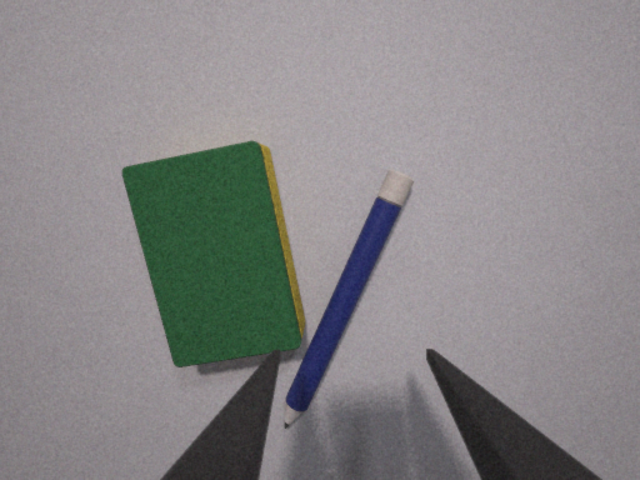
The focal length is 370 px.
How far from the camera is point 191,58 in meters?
0.168

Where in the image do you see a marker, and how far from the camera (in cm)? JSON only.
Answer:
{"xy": [348, 291], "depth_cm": 17.1}

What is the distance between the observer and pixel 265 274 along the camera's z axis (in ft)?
0.511

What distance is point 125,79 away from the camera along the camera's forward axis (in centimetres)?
17.1

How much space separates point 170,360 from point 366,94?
167 millimetres

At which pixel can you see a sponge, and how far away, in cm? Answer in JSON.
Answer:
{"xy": [218, 253], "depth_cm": 15.5}

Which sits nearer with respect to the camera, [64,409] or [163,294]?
[163,294]

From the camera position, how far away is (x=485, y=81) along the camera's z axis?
0.538 feet

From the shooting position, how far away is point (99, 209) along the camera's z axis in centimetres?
18.3

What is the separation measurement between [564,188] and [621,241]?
0.038 meters

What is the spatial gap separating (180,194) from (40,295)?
0.109 metres

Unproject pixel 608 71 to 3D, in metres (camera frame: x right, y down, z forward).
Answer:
(0.126, -0.074, 0.161)

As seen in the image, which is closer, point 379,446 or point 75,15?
point 75,15

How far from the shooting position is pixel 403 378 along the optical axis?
19.0 centimetres

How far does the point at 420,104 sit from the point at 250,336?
0.129m

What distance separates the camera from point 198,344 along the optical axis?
0.534ft

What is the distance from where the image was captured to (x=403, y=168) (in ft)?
0.565

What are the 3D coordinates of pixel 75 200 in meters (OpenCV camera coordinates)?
(-0.121, -0.020, 0.183)

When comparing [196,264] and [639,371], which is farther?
[639,371]
